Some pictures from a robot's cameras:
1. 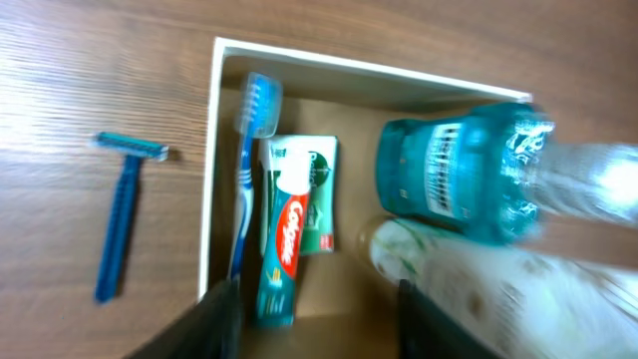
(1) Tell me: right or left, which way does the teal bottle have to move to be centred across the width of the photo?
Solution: left
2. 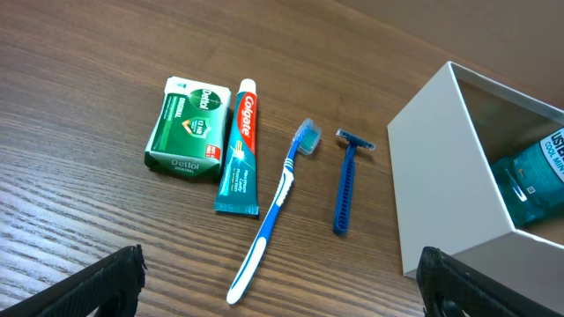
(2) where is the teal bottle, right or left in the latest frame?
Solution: right
